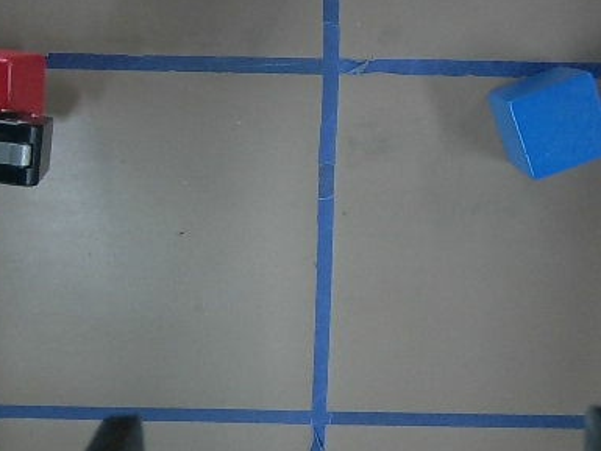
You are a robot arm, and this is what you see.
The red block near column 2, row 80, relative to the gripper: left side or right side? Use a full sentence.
In the photo, the red block near column 2, row 80 is found to the left of the gripper.
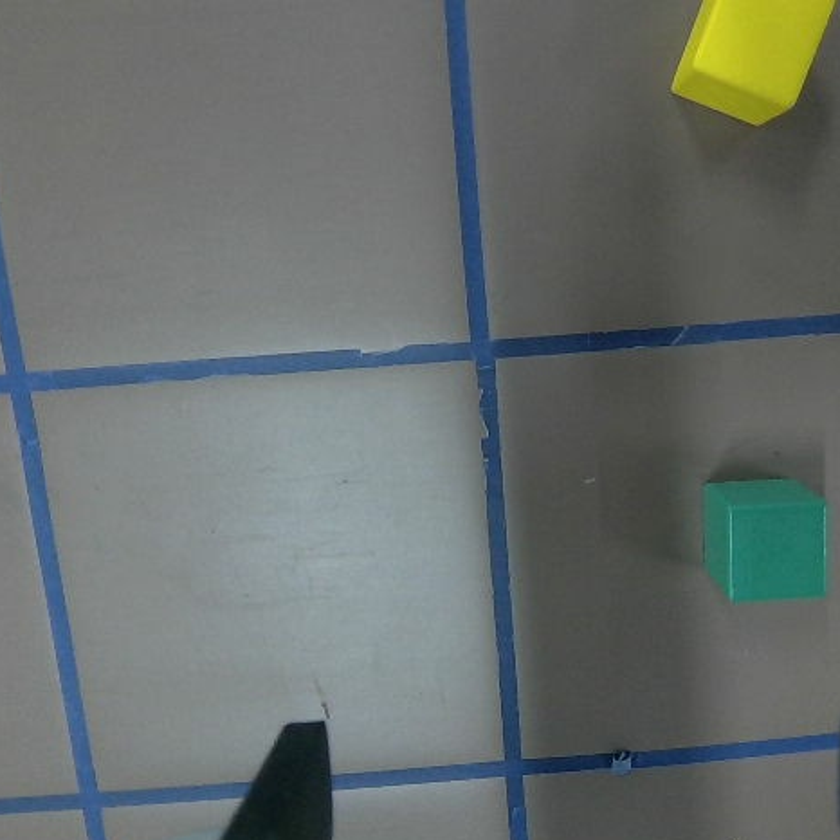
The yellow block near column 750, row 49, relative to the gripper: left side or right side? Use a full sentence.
In the photo, the yellow block near column 750, row 49 is found to the right of the gripper.
